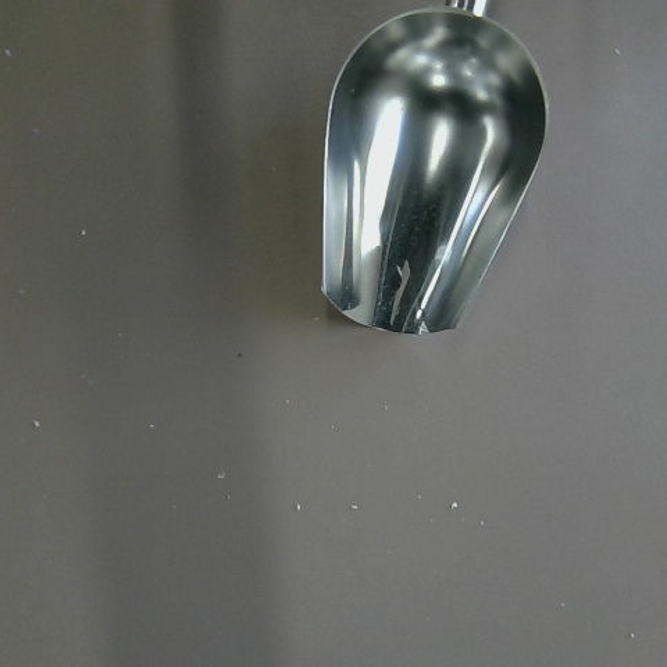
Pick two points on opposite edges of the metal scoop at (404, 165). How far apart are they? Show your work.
Actual size ≈ 9.7 cm
Edge pixels: (324, 163), (536, 170)
Size in the image = √((536 − 324)² + (170 − 163)²) = 212 px
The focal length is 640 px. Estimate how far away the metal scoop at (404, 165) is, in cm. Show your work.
Distance from the camera = focal length × actual size / size in the image = 640 × 9.7 / 212 = 29.3 cm
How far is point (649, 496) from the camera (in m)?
0.340
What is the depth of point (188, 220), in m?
0.319
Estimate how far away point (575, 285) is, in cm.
33.1
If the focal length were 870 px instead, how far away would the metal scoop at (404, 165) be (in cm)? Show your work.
Distance from the camera = focal length × actual size / size in the image = 870 × 9.7 / 212 = 39.8 cm
